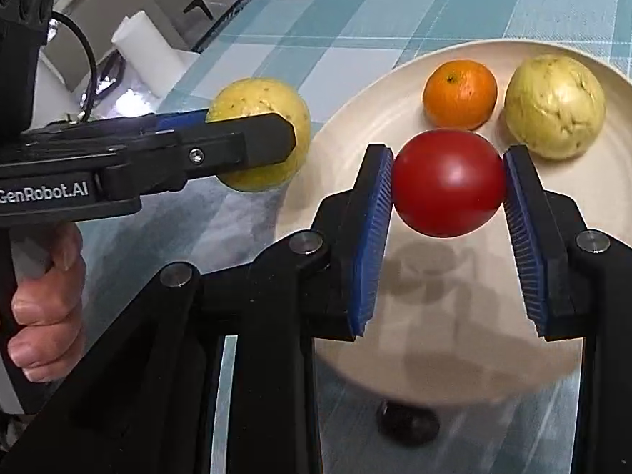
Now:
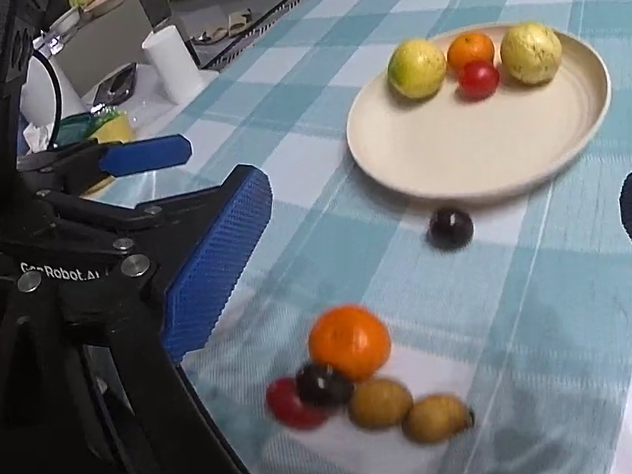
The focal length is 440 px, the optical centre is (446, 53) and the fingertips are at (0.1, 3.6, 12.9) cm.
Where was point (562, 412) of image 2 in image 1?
out of view
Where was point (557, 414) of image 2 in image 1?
out of view
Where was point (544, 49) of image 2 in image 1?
[575, 116]
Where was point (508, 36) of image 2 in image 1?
[517, 85]
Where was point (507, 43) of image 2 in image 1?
[515, 99]
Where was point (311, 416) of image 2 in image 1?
out of view
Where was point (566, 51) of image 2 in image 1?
[611, 98]
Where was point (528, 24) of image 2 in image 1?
[552, 60]
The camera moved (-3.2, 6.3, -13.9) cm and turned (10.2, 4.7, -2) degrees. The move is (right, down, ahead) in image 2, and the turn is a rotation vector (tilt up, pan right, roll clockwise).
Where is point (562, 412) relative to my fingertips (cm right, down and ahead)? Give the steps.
Same point in image 1: out of view, so can't triangulate
Depth: about 13.9 cm
Right of the camera: about 5.0 cm
Down from the camera: about 15.6 cm
Offset = (right, down, depth) - fingertips = (5.0, 15.6, 13.9) - (0.1, 3.6, 12.9) = (4.9, 12.0, 1.0) cm
Between the fingers? no
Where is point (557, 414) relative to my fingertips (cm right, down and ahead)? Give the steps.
Same point in image 1: out of view, so can't triangulate
Depth: about 13.9 cm
Right of the camera: about 4.8 cm
Down from the camera: about 15.7 cm
Offset = (right, down, depth) - fingertips = (4.8, 15.7, 13.9) - (0.1, 3.6, 12.9) = (4.7, 12.1, 1.0) cm
Between the fingers? no
